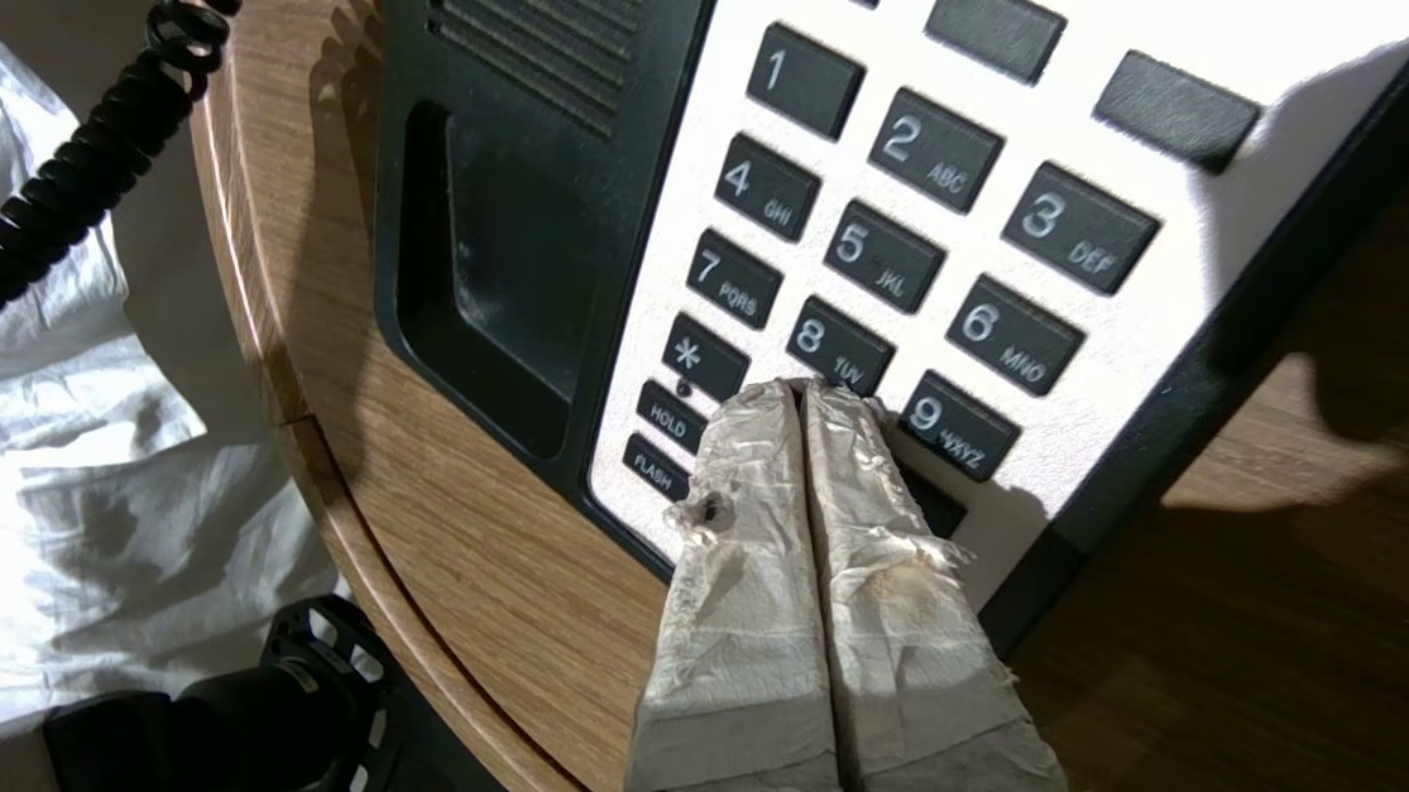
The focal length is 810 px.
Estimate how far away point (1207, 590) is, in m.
0.129
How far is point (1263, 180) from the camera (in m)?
0.081
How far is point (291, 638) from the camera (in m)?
0.547
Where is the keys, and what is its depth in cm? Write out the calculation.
Location: (873, 252)
Edges: (836, 232), (931, 284)
Apparent size = √((931 - 836)² + (284 - 232)²) = 108 px
Real size ≈ 1.5 cm
Depth = focal length · real size / apparent size = 810 · 1.5 / 108 = 11.2 cm
